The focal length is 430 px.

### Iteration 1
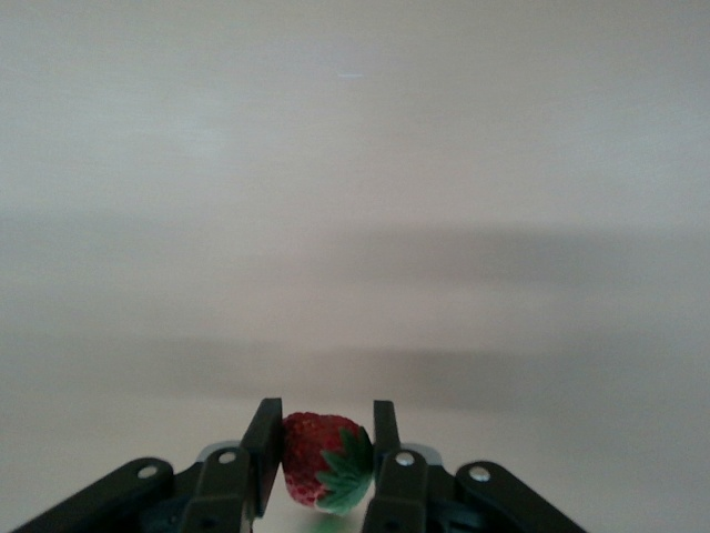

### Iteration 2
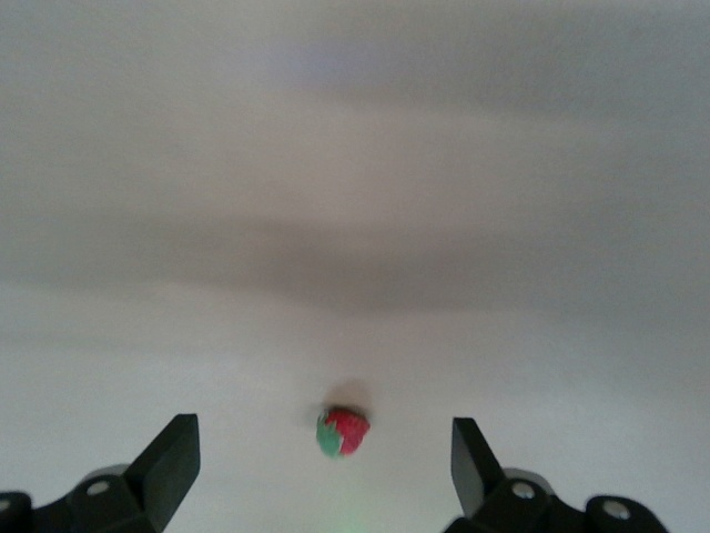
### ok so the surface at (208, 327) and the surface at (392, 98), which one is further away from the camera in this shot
the surface at (208, 327)

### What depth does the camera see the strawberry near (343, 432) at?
28.0 cm

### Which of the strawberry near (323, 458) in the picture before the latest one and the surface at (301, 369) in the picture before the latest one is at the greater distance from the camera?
the surface at (301, 369) in the picture before the latest one

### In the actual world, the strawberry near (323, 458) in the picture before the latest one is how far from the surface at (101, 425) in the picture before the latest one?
20.1 cm

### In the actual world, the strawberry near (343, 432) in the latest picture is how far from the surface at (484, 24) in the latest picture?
23.9 cm

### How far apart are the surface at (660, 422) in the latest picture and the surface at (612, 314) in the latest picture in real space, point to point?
12.0 cm

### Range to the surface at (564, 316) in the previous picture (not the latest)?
24.7 cm

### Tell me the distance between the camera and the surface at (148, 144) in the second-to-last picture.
23.6 cm

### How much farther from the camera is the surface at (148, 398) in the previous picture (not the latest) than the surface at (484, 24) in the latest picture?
10.6 cm

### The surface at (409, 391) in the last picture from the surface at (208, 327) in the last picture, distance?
13.4 cm

